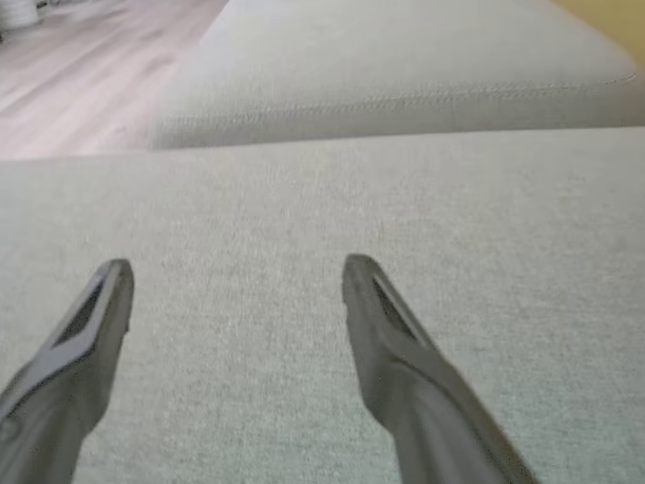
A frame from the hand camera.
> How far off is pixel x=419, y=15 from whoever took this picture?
Approx. 71.1 centimetres.
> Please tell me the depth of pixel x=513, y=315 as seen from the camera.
Approx. 21.8 centimetres.
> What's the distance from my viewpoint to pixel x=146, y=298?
Approx. 23.1 centimetres.
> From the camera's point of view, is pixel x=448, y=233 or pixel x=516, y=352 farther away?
Pixel x=448, y=233.
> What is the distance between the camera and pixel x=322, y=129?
Approx. 56.7 centimetres.
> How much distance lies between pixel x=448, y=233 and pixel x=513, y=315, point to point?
Approx. 6.0 centimetres.
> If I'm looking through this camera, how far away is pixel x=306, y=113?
Approx. 56.2 centimetres.
